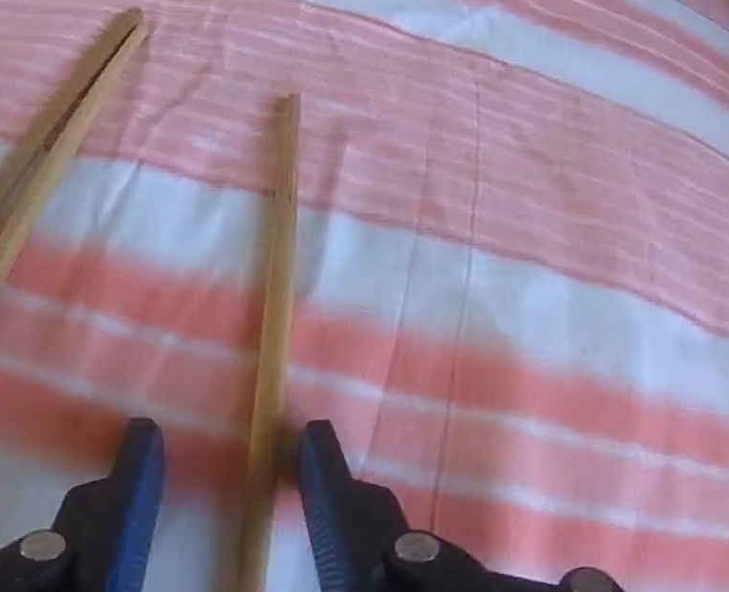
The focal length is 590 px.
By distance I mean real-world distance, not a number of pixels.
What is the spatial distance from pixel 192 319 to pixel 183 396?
0.062 feet

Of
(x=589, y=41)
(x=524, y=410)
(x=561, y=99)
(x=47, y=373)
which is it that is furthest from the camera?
(x=589, y=41)

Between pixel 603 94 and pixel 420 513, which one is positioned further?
pixel 603 94

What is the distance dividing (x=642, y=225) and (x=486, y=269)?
6.4 centimetres

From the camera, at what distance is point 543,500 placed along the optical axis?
13.1 cm

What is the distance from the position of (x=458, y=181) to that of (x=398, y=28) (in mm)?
66

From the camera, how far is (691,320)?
0.164 m

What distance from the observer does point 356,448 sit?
12.8cm

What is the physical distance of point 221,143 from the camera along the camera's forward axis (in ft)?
0.509

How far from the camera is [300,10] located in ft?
0.607

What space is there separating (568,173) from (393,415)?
0.322 ft

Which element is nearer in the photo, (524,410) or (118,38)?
(524,410)

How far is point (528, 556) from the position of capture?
12.4 centimetres

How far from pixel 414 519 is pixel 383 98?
12.1cm

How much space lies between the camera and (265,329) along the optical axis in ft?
0.442

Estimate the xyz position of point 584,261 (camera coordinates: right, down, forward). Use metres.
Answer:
(0.065, -0.009, 0.163)

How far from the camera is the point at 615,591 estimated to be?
75 millimetres

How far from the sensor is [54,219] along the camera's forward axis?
0.441 ft

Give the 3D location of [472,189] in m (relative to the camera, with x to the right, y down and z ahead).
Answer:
(0.032, -0.030, 0.165)

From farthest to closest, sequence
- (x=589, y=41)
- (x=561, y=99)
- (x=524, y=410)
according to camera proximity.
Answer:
(x=589, y=41), (x=561, y=99), (x=524, y=410)

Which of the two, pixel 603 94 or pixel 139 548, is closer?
pixel 139 548

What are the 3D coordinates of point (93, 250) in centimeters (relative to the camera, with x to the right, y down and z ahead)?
(-6.7, -1.1, 13.4)

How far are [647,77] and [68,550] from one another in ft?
0.817
